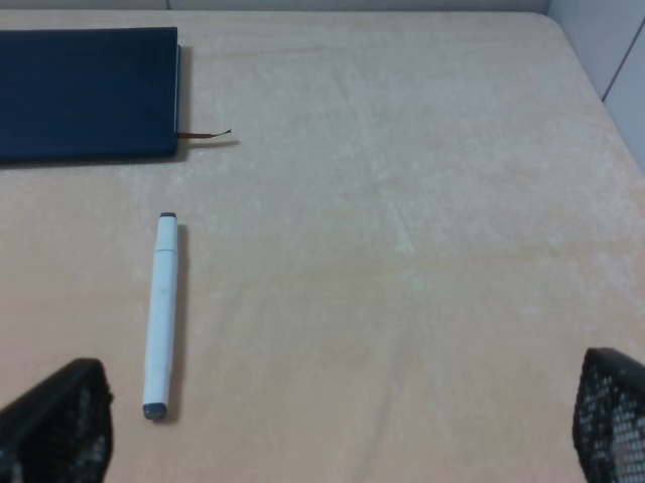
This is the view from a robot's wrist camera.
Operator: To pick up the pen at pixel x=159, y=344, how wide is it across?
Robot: About 1.5 centimeters across.
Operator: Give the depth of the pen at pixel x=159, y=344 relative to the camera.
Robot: 37.3 centimeters or so.
